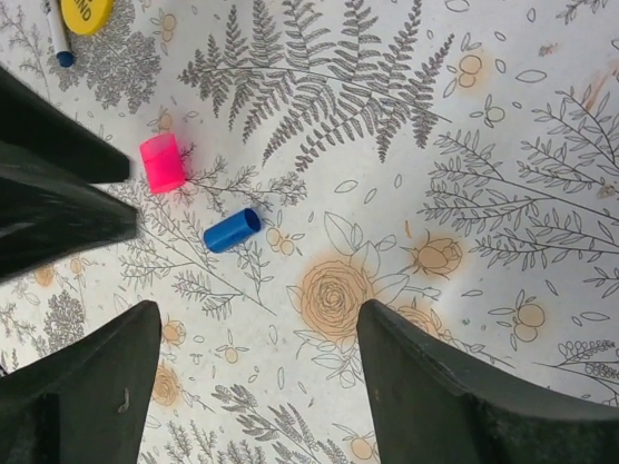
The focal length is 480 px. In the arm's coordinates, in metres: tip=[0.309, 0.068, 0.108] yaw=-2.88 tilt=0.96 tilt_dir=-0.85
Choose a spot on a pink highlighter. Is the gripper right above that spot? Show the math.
Pink highlighter: at (159, 148)
Where the gripper would land: (373, 279)
Offset right in the picture ≈ -0.126 m
Offset up in the picture ≈ 0.073 m
Picture right, in the arm's axes = (cos(yaw), sin(yaw)) = (cos(-2.88), sin(-2.88)) = (-0.966, -0.259)
Picture up, in the arm's axes = (-sin(yaw), cos(yaw)) = (0.259, -0.966)
Move = offset right × picture right + offset up × picture up = -0.126 × (-0.966, -0.259) + 0.073 × (0.259, -0.966) = (0.141, -0.038) m
Target = tip + move = (0.309, 0.068) + (0.141, -0.038) = (0.450, 0.030) m
Distance to move = √(0.141² + (-0.038)²) = 0.146 m
Lined up (within 0.02 m)? 0.146 ≥ 0.02, so no
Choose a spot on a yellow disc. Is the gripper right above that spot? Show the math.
Yellow disc: at (87, 1)
Where the gripper would land: (373, 279)
Offset right in the picture ≈ -0.199 m
Offset up in the picture ≈ 0.181 m
Picture right, in the arm's axes = (cos(yaw), sin(yaw)) = (cos(-2.88), sin(-2.88)) = (-0.966, -0.259)
Picture up, in the arm's axes = (-sin(yaw), cos(yaw)) = (0.259, -0.966)
Move = offset right × picture right + offset up × picture up = -0.199 × (-0.966, -0.259) + 0.181 × (0.259, -0.966) = (0.239, -0.123) m
Target = tip + move = (0.309, 0.068) + (0.239, -0.123) = (0.548, -0.055) m
Distance to move = √(0.239² + (-0.123)²) = 0.269 m
Lined up (within 0.02 m)? 0.269 ≥ 0.02, so no
